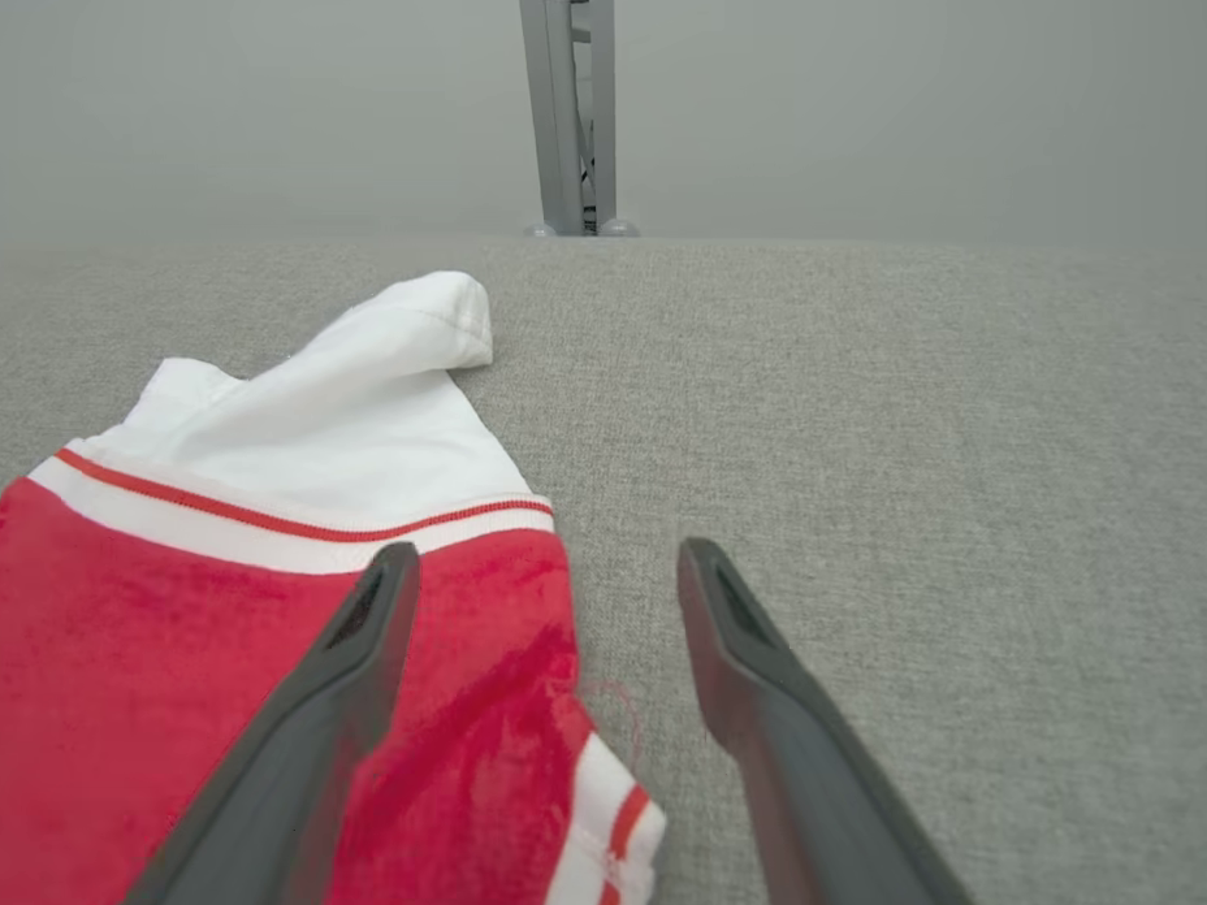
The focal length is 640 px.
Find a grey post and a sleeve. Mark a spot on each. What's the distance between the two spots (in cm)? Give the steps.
Grey post: at (567, 112), depth ≈ 52.2 cm
Sleeve: at (333, 399), depth ≈ 18.9 cm
Difference across the image ≈ 30.0 cm
Depth difference = 52.2 − 18.9 = 33.3 cm
Total distance = √(difference across the image² + depth difference²) = √(30.0² + 33.3²) = 44.8 cm
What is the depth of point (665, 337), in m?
0.229
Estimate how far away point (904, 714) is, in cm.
12.9
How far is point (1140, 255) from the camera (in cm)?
25.9
